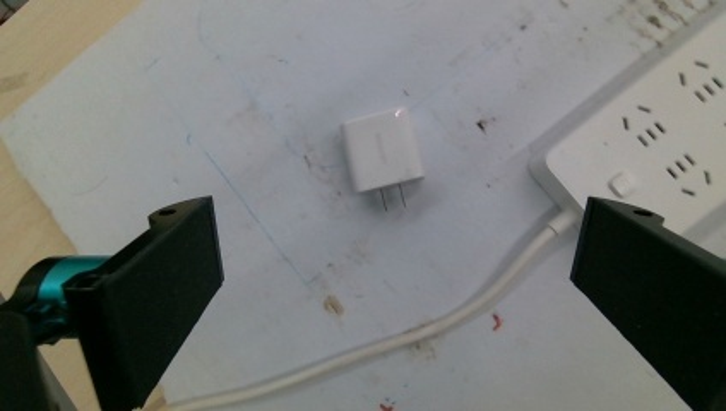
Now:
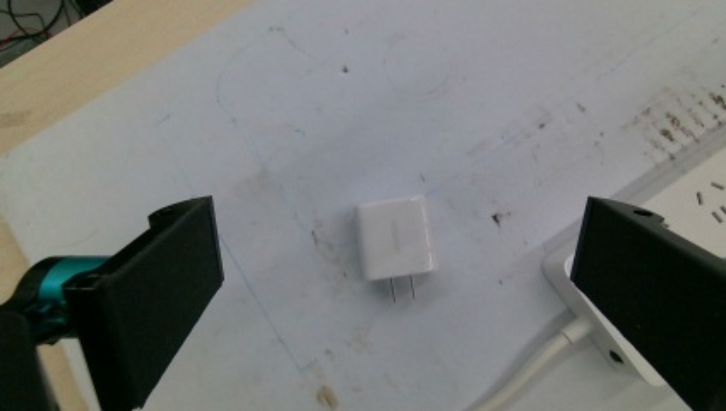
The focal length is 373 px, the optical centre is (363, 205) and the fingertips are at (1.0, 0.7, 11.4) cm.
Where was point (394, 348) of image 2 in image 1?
[391, 256]
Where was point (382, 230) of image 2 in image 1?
[369, 145]
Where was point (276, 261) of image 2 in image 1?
[274, 187]
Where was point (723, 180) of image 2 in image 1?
[707, 58]
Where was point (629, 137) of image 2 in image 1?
[614, 29]
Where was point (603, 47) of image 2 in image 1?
out of view
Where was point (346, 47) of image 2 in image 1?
out of view
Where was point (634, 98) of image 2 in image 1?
out of view
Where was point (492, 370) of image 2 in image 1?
[484, 268]
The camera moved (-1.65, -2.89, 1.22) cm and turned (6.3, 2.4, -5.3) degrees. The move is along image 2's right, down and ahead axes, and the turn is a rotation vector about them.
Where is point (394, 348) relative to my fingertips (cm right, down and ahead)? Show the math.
Match in image 1: (391, 256)
Lens distortion: small
Corrected for the turn = (391, 256) rotated by (-6.3, -2.4, 5.3) degrees = (369, 300)
Disparity in y = 300 − 348 = -48 px
Pixels from centre = 300 − 205 = 95 px
Depth = (focal length × move down − pixels from centre × move ahead) ÷ disparity = (373 × (-2.89) − 95 × 1.22) ÷ (-48) = (-1077.97 − 115.9) ÷ (-48) = -1193.87 ÷ (-48) = 24.9 cm
Right of the camera = (x − centre x) × depth ÷ focal length = (394 − 363) × 24.9 ÷ 373 = 2.1 cm
Down from the camera = (y − centre y) × depth ÷ focal length = (348 − 205) × 24.9 ÷ 373 = 9.5 cm
Offset = (right, down, depth) − fingertips = (2.1, 9.5, 24.9) − (1.0, 0.7, 11.4) = (1.1, 8.8, 13.5) cm
Is that point where the fingertips would close? no
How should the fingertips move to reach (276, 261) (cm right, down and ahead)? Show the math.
Match in image 1: (274, 187)
Lens distortion: small
Corrected for the turn = (274, 187) rotated by (-6.3, -2.4, 5.3) degrees = (258, 219)
Disparity in y = 219 − 261 = -42 px
Pixels from centre = 219 − 205 = 14 px
Depth = (focal length × move down − pixels from centre × move ahead) ÷ disparity = (373 × (-2.89) − 14 × 1.22) ÷ (-42) = (-1077.97 − 17.08) ÷ (-42) = -1095.05 ÷ (-42) = 26.1 cm
Right of the camera = (x − centre x) × depth ÷ focal length = (276 − 363) × 26.1 ÷ 373 = -6.1 cm
Down from the camera = (y − centre y) × depth ÷ focal length = (261 − 205) × 26.1 ÷ 373 = 3.9 cm
Offset = (right, down, depth) − fingertips = (-6.1, 3.9, 26.1) − (1.0, 0.7, 11.4) = (-7.1, 3.2, 14.7) cm
Is that point where the fingertips would close? no
